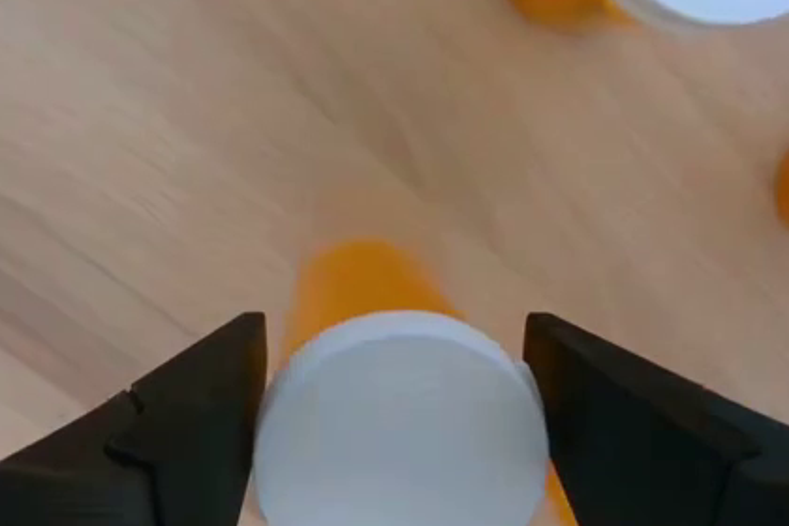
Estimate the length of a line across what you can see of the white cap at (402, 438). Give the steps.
Physical size ≈ 4.1 cm
Edge pixels: (258, 438), (545, 438)
Size in the image = 545 - 258 = 287 px
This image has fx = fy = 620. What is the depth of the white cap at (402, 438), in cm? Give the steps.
Distance from the camera = focal length × physical size / size in the image = 620 × 4.1 / 287 = 8.9 cm
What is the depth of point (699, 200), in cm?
16.9
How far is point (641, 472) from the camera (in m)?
0.073
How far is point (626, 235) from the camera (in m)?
0.172
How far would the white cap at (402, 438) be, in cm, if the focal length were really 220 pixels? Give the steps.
Distance from the camera = focal length × physical size / size in the image = 220 × 4.1 / 287 = 3.1 cm
